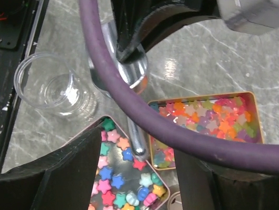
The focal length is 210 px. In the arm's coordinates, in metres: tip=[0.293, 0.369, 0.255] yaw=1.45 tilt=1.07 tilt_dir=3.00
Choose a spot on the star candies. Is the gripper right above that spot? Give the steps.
Star candies: pixel (116, 193)
Where the gripper would land: (135, 134)
Offset right in the picture: about -0.034 m
Offset up in the picture: about -0.088 m
Picture right, in the arm's axes = (cos(yaw), sin(yaw)) = (cos(1.45), sin(1.45)) = (0.121, 0.993)
Picture up, in the arm's axes = (-sin(yaw), cos(yaw)) = (-0.993, 0.121)
Move = offset right * picture right + offset up * picture up = -0.034 * (0.121, 0.993) + (-0.088) * (-0.993, 0.121) = (0.083, -0.044) m
Target = tip + move = (0.293, 0.369) + (0.083, -0.044) = (0.376, 0.325) m
Distance to move = sqrt(0.083^2 + (-0.044)^2) = 0.094 m
Lined up (within 0.02 m)? 0.094 >= 0.02, so no
